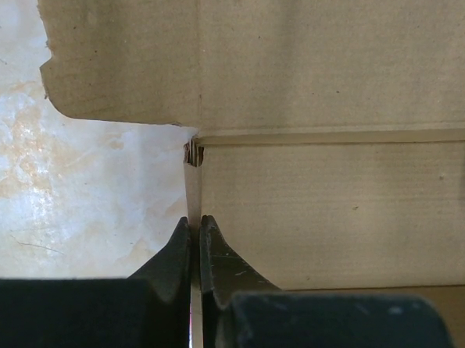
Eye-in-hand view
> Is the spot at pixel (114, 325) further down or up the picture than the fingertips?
down
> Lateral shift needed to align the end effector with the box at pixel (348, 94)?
right 2.8 inches
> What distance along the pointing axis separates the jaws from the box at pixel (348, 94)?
2.2 inches
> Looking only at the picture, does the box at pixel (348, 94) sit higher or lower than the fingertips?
higher
